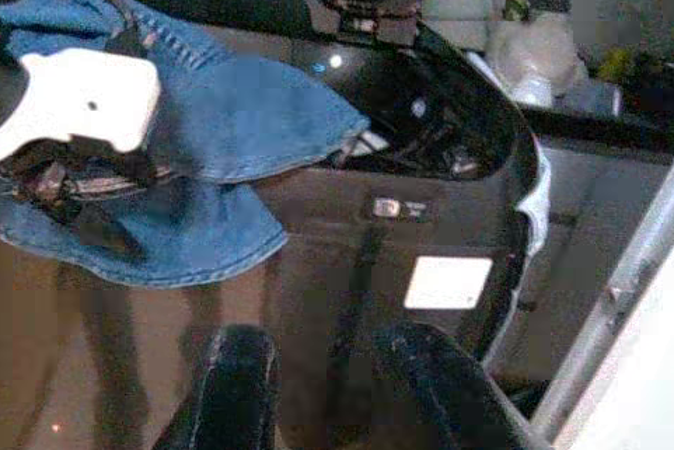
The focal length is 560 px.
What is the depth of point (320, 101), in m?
0.405
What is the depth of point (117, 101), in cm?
26.6
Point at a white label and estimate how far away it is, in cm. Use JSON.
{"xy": [447, 283], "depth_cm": 43.4}
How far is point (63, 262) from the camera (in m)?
0.410
